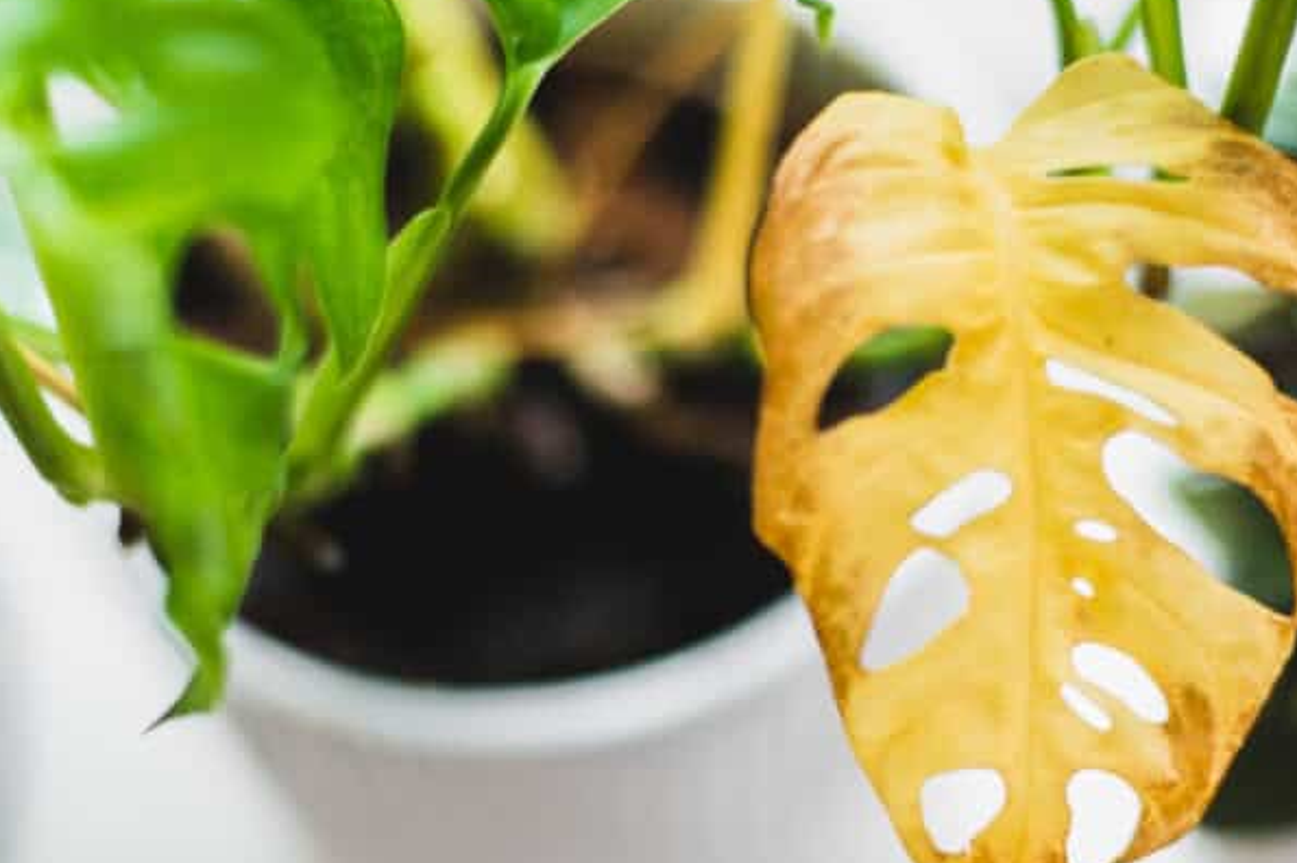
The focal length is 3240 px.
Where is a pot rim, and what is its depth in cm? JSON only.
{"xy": [517, 707], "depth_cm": 63.6}
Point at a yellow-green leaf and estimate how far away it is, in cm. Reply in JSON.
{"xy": [1034, 458], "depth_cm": 47.9}
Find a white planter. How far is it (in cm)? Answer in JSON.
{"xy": [598, 842], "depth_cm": 67.7}
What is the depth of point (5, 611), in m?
0.909
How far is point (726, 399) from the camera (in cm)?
73.4
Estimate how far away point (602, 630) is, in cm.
70.3
